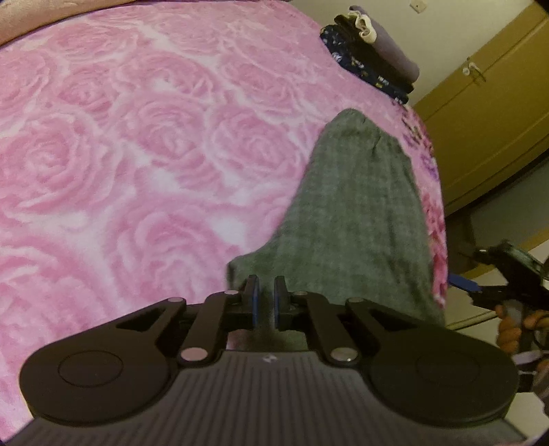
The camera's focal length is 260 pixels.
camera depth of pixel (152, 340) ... 6.1cm
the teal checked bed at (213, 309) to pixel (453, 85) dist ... no teal checked bed visible
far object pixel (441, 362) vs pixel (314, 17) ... pixel (314, 17)
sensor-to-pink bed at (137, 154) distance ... 18.5cm
